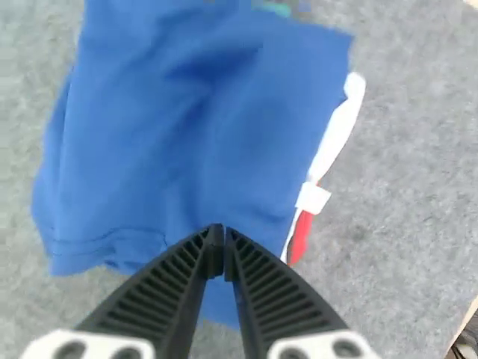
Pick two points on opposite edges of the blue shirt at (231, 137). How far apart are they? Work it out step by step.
True size ≈ 16.2 cm
Opposite edges: (44, 137), (343, 137)
Size in pixels = 343 − 44 = 299 px
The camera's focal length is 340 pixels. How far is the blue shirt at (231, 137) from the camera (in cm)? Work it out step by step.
Distance = focal length × true size / size in pixels = 340 × 16.2 / 299 = 18.4 cm
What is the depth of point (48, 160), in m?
0.18
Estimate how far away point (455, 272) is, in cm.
25.1
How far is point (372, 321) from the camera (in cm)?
25.0
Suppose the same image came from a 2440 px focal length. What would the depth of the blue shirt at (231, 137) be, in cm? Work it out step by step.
Distance = focal length × true size / size in pixels = 2440 × 16.2 / 299 = 132.2 cm
